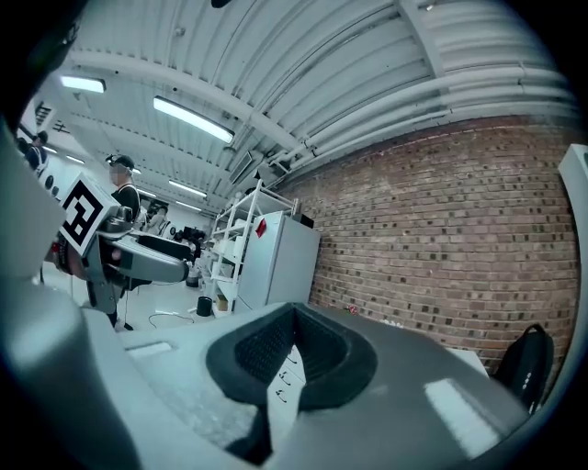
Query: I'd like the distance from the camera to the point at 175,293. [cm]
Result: 218.0 centimetres
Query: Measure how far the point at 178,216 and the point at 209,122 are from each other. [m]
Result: 4.388 metres
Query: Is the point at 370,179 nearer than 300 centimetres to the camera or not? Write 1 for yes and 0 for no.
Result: 1
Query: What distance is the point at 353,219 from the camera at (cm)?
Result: 126.6 centimetres
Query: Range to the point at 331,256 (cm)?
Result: 133.3 centimetres
